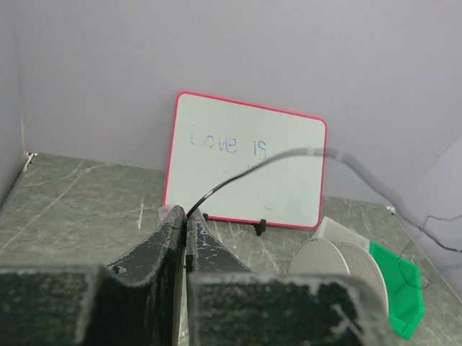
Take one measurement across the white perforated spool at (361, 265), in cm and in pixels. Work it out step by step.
Physical size ≈ 12.4 cm
Edges: (340, 243), (387, 292)
Size in the image = √((387 − 340)² + (292 − 243)²) = 68 px
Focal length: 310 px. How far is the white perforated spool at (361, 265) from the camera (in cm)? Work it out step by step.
Depth = focal length × physical size / size in the image = 310 × 12.4 / 68 = 56.5 cm
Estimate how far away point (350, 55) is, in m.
0.743
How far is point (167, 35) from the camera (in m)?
0.679
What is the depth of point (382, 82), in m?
0.792
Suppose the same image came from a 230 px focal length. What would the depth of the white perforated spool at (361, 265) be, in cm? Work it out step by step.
Depth = focal length × physical size / size in the image = 230 × 12.4 / 68 = 41.9 cm
